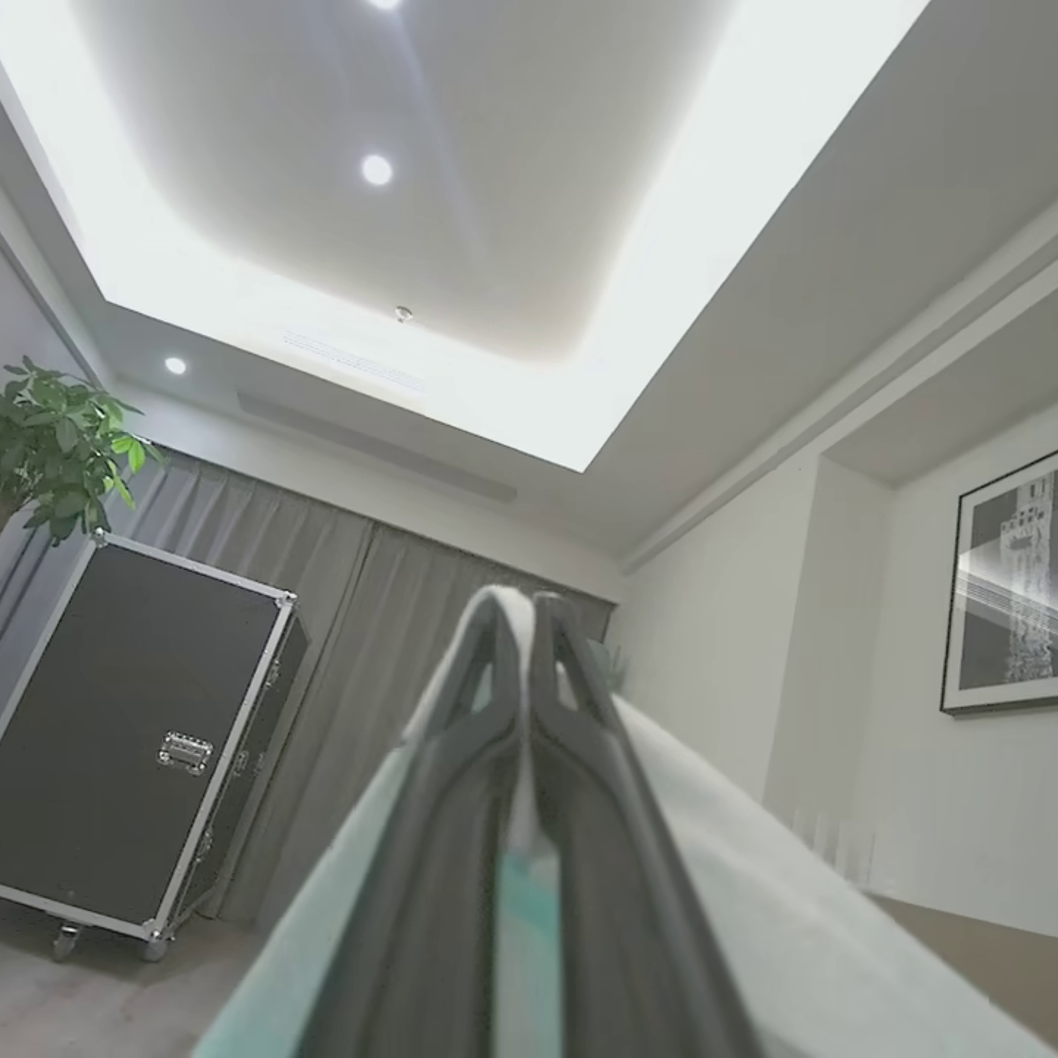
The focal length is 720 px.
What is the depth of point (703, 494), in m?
3.138
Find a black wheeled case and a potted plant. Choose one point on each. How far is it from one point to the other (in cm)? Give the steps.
Black wheeled case: pixel (122, 733), depth ≈ 232.9 cm
Potted plant: pixel (36, 443), depth ≈ 274.8 cm
Offset across the image ≈ 117.7 cm
Depth offset = 274.8 - 232.9 = 41.9 cm
Total distance = sqrt(offset across the image^2 + depth offset^2) = sqrt(117.7^2 + 41.9^2) = 124.9 cm
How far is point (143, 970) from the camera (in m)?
2.268
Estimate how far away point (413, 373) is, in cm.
323.6
